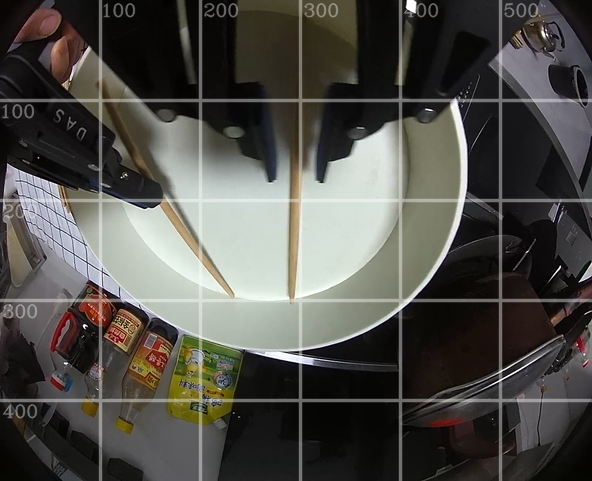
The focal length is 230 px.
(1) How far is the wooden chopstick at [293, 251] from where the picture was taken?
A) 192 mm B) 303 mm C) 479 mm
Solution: A)
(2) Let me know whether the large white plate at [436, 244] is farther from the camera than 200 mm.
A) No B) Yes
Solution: A)
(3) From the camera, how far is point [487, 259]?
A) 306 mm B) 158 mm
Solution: B)
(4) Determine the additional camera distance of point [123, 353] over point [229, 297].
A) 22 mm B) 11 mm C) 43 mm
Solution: C)
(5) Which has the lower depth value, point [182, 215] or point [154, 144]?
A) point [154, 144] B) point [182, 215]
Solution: A)
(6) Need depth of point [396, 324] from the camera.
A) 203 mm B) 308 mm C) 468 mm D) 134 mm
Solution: A)
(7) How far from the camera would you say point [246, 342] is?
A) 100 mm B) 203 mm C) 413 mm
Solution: B)
